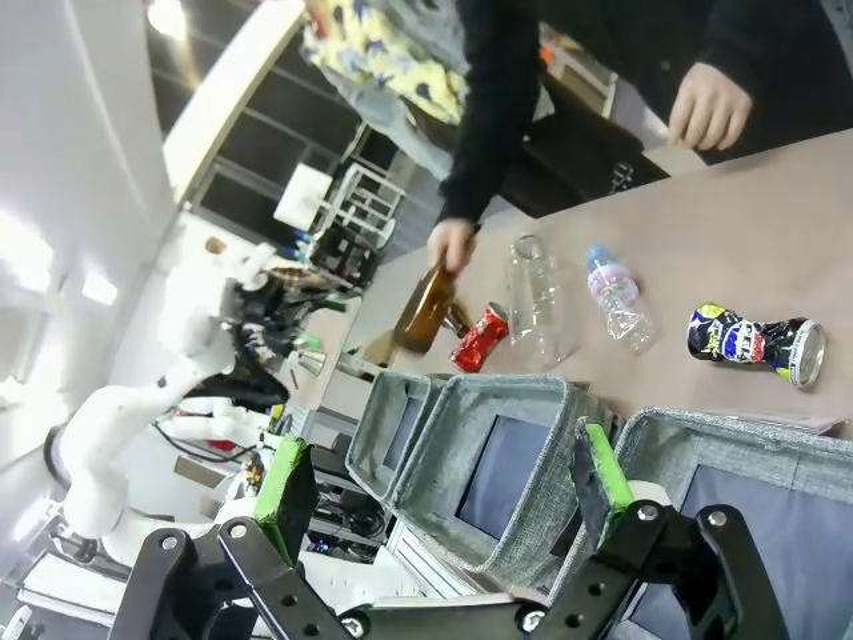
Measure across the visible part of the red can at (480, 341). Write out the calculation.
Physical size ≈ 12.4 cm
Edges: (460, 368), (504, 311)
Apparent size = √((504 − 460)² + (368 − 311)²) = 72 px
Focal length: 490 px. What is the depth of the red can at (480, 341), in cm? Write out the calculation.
Distance = focal length × physical size ÷ apparent size = 490 × 12.4 ÷ 72 = 84.4 cm
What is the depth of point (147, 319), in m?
4.75
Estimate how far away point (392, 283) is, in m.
4.26
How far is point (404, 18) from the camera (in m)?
0.98
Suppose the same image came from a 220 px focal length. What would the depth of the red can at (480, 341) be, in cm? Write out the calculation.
Distance = focal length × physical size ÷ apparent size = 220 × 12.4 ÷ 72 = 37.9 cm
